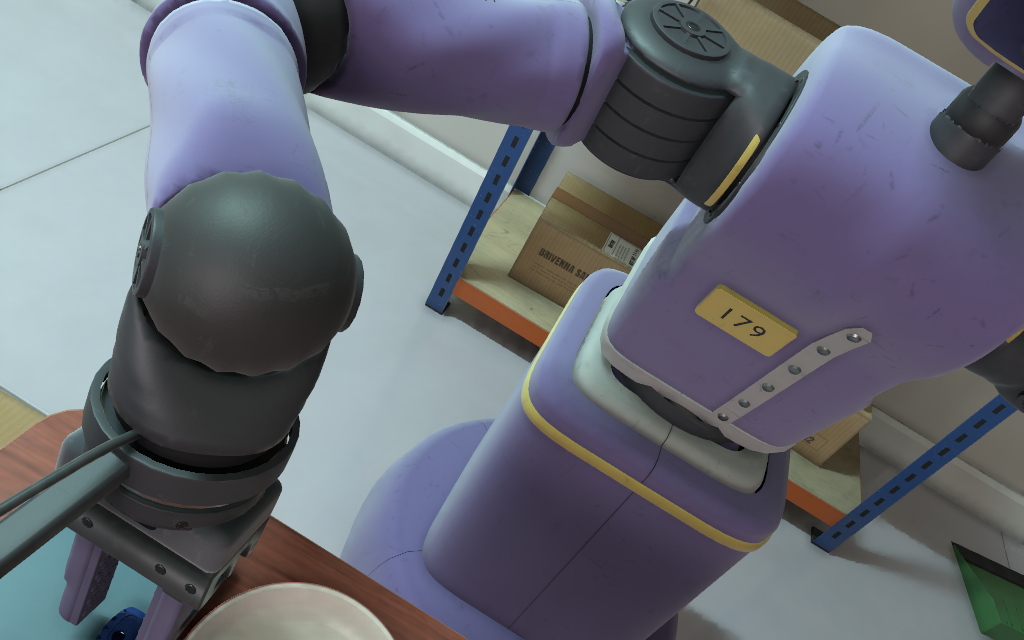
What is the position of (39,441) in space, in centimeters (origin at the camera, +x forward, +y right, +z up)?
(39.5, -24.5, -6.3)

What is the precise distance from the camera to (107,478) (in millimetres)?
229

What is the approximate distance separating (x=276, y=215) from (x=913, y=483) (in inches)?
53.21

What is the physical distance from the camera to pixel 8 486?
373 millimetres

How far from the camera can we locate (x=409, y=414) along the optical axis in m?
1.258

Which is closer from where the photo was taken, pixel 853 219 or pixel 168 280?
pixel 168 280

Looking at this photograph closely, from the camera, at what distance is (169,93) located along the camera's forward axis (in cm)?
27.0

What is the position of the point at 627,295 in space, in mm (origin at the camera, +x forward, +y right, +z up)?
(630, 95, 20)

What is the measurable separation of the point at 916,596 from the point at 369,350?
1136mm

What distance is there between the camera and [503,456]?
2.332ft

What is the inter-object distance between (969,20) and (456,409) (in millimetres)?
1043

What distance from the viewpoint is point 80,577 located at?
303mm

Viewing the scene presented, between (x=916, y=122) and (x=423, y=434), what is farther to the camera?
(x=423, y=434)

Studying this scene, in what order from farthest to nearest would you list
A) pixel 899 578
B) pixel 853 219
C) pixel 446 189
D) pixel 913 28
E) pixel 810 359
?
pixel 446 189, pixel 899 578, pixel 913 28, pixel 810 359, pixel 853 219

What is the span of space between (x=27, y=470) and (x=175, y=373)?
21.4 centimetres

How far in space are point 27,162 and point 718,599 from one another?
4.520 ft

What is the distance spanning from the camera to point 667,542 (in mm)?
682

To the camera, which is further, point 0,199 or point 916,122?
point 0,199

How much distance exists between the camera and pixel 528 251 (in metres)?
1.423

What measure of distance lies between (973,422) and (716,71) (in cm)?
101.8

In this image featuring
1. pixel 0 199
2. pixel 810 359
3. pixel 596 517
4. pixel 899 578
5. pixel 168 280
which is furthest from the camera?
pixel 899 578

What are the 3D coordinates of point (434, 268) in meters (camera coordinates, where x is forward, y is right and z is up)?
(1.558, -0.159, 0.105)

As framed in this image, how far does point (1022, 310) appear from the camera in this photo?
0.421 m
